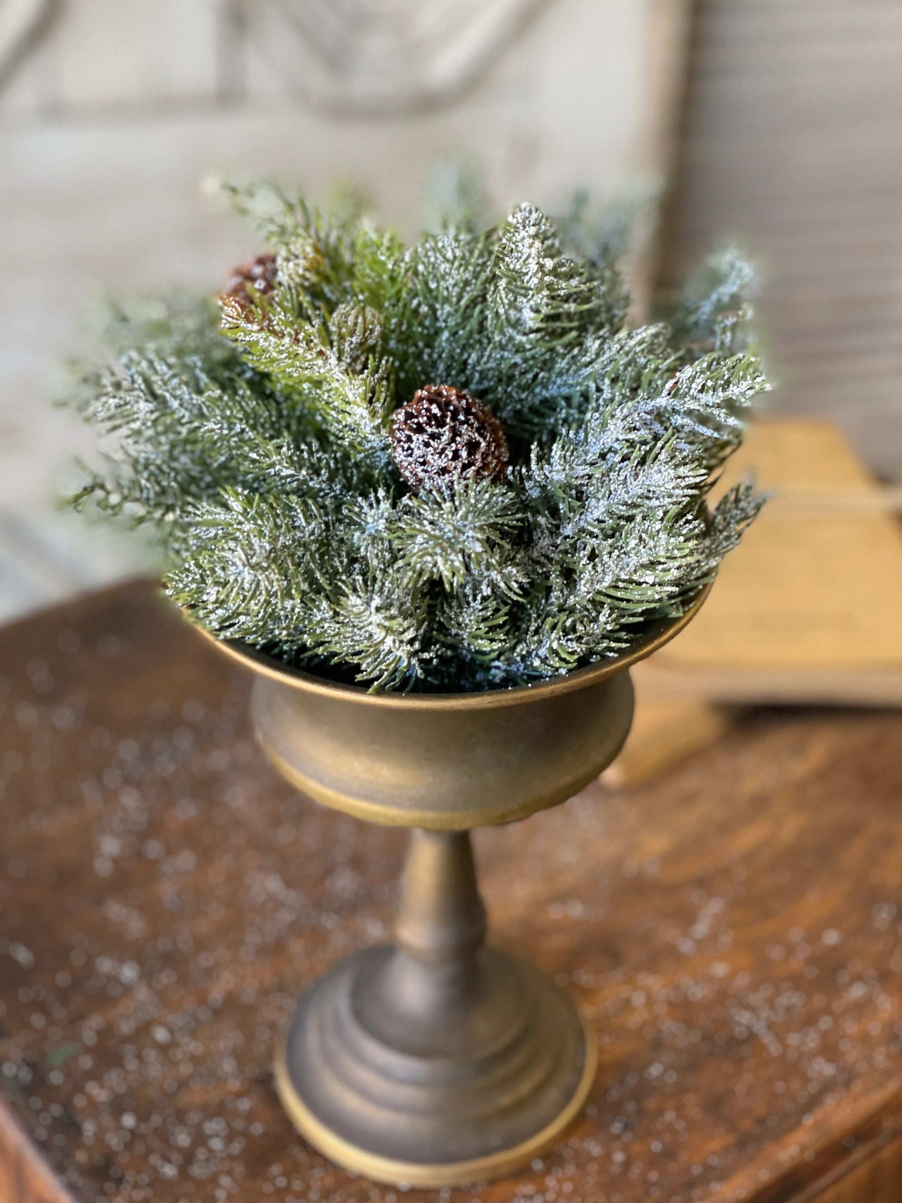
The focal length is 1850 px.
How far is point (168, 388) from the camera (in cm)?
51.7
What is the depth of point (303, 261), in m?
0.523
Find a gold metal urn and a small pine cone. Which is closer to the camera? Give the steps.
Gold metal urn: pixel (435, 990), depth: about 62.1 cm
Small pine cone: pixel (446, 439), depth: about 47.7 cm
Depths: 47.7 < 62.1
Answer: small pine cone
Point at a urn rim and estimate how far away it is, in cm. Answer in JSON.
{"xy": [458, 700], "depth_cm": 48.1}
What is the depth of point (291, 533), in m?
0.484
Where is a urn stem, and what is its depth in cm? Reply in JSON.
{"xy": [439, 900], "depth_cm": 60.2}
